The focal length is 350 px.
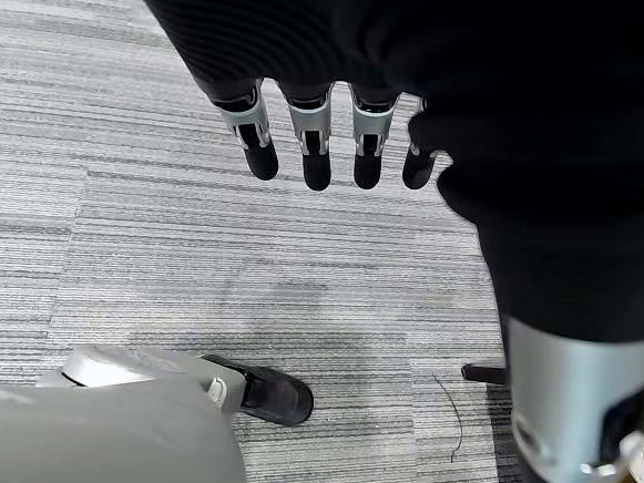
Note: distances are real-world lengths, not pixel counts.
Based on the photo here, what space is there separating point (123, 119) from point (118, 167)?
0.090 metres

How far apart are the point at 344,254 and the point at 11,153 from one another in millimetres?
538

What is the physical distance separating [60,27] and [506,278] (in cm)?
84.2

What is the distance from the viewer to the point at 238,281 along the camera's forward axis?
554mm

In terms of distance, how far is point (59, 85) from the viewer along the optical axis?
602 millimetres

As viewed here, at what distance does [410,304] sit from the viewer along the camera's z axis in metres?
0.588

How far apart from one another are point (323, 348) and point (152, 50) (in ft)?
1.993

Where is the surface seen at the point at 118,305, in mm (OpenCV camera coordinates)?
(-295, 93, 516)

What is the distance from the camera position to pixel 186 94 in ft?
2.093

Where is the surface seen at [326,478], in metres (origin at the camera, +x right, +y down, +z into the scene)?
(0.007, 0.345, 0.497)

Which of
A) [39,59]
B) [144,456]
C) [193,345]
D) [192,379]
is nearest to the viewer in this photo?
[144,456]

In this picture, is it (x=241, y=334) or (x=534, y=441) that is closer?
(x=534, y=441)

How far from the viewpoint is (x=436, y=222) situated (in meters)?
0.647

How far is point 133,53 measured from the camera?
64.4 cm

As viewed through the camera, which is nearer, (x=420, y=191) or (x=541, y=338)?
(x=541, y=338)

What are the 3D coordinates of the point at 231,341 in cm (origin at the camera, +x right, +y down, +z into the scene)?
(-13.7, 15.2, 52.6)

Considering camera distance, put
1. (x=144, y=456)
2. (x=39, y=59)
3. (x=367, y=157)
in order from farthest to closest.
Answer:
(x=39, y=59) → (x=367, y=157) → (x=144, y=456)

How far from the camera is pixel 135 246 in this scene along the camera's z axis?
0.545 m

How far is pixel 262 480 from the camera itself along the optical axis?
0.485 m

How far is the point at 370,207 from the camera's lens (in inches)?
24.91

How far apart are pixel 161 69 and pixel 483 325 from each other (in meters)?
0.731

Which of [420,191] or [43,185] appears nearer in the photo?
[43,185]

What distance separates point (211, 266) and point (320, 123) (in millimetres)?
441
